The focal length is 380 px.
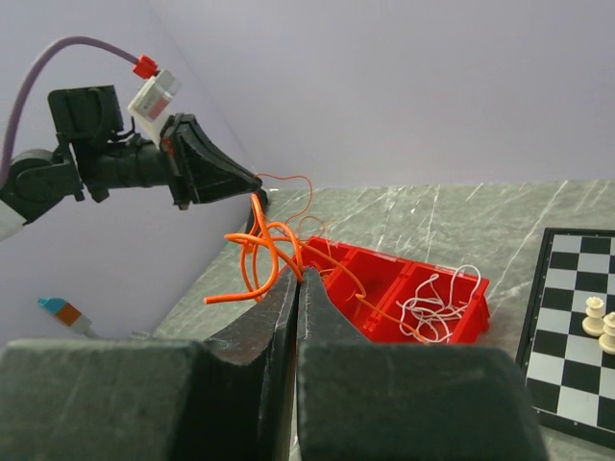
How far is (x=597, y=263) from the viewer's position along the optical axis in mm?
531

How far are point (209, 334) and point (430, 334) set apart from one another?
46.8 cm

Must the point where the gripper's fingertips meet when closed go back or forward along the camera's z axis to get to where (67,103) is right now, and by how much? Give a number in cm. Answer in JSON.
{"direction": "forward", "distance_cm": 25.8}

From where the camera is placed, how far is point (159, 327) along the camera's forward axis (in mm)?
904

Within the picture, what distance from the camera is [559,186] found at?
694mm

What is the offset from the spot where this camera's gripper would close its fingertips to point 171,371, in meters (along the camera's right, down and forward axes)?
(-0.007, -0.006, -0.117)

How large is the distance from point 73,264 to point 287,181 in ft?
1.945

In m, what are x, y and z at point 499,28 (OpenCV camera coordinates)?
(0.294, -0.320, 0.596)

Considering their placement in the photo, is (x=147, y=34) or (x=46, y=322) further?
(x=147, y=34)

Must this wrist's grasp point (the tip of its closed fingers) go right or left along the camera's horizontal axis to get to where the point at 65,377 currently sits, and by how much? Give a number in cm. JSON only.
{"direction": "left", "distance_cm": 1.6}

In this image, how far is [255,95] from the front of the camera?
3.181ft

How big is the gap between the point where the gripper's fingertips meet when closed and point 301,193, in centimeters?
95.3

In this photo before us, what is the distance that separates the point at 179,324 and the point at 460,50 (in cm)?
81.2

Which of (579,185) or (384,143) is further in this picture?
(384,143)

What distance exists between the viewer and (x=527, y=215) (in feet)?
2.220

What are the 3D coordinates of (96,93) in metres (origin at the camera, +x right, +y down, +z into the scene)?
(-0.239, -0.148, 0.411)

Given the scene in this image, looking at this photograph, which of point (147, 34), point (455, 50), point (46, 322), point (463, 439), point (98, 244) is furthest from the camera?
point (147, 34)

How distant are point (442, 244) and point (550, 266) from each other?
0.191m

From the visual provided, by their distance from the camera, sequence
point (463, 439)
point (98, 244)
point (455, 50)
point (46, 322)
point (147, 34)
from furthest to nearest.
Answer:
point (147, 34) > point (98, 244) > point (46, 322) > point (455, 50) > point (463, 439)

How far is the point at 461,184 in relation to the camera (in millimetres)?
817

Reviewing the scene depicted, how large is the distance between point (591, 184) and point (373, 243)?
1.339 ft

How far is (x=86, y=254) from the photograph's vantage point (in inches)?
32.49

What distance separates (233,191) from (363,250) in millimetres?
283

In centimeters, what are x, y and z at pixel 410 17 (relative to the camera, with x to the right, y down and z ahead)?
(16.7, -36.7, 65.1)

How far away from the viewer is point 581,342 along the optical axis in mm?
463

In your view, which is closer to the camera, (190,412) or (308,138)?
(190,412)

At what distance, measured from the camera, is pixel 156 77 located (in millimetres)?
383
